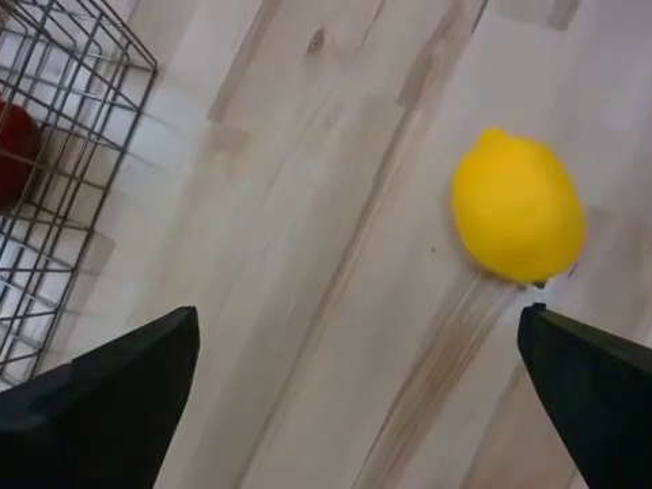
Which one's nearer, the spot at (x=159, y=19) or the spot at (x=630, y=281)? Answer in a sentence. For the spot at (x=159, y=19) versus the spot at (x=630, y=281), closer to the camera is the spot at (x=630, y=281).
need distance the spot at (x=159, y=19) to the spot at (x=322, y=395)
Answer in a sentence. Between the spot at (x=159, y=19) and the spot at (x=322, y=395), the distance is 10.5 inches.
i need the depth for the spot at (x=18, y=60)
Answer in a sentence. The scene depth at the spot at (x=18, y=60) is 12.9 inches.
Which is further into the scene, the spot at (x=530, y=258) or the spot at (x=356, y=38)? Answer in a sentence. Between the spot at (x=356, y=38) and the spot at (x=530, y=258), the one that lies farther from the camera is the spot at (x=356, y=38).
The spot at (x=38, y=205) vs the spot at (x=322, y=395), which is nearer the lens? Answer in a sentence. From the camera's viewpoint, the closer of the spot at (x=38, y=205) and the spot at (x=322, y=395) is the spot at (x=322, y=395).
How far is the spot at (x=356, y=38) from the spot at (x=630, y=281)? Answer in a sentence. The 3D distance between the spot at (x=356, y=38) and the spot at (x=630, y=281) comes to 7.6 inches.
